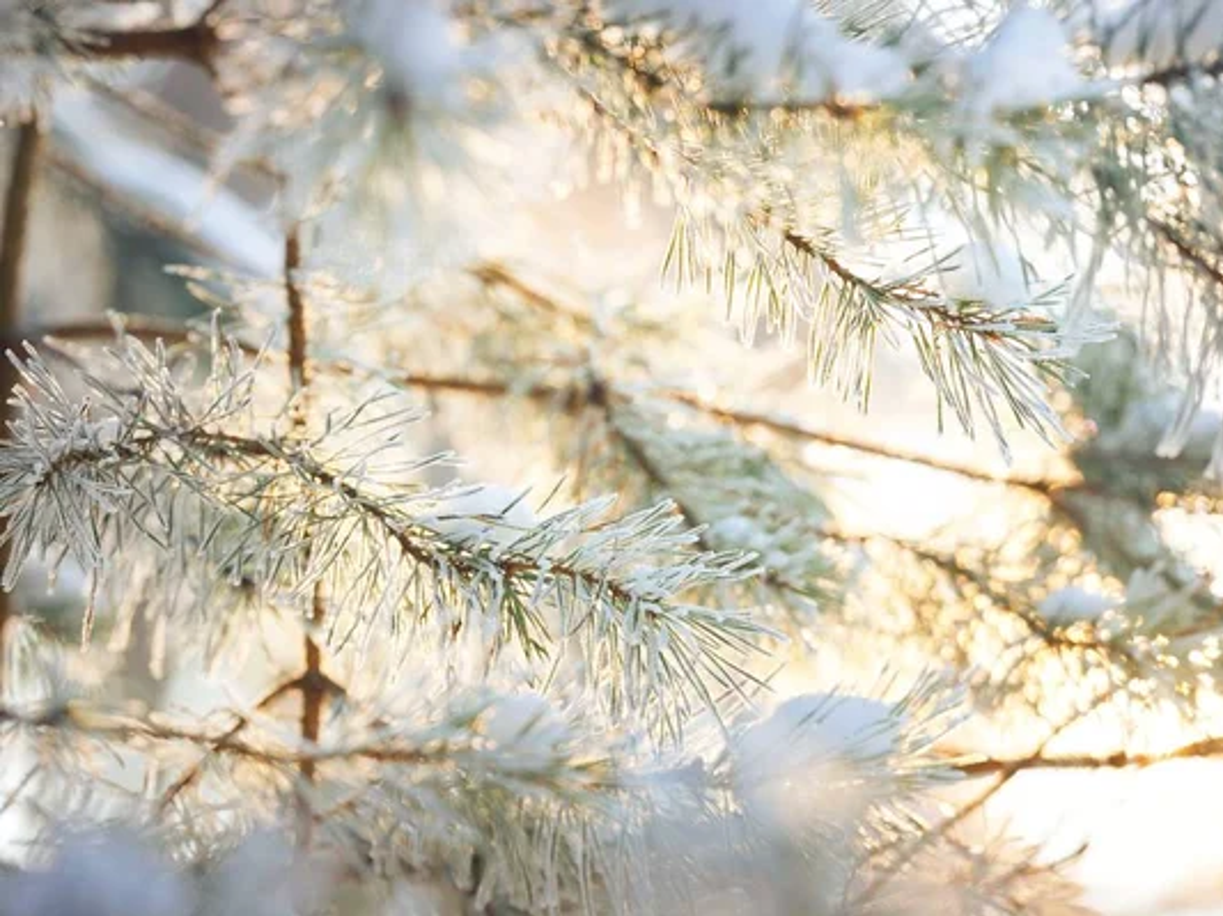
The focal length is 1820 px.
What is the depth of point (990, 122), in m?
0.673
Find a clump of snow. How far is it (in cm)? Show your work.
Pixel: (815, 761)
Edges: (742, 797), (898, 717)
Span in the image = √((898 − 742)² + (797 − 717)²) = 175 px
Physical span ≈ 7.5 cm
Distance = focal length × physical span / span in the image = 1820 × 7.5 / 175 = 78.0 cm
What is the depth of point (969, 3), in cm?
74.8
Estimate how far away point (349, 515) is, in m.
0.729
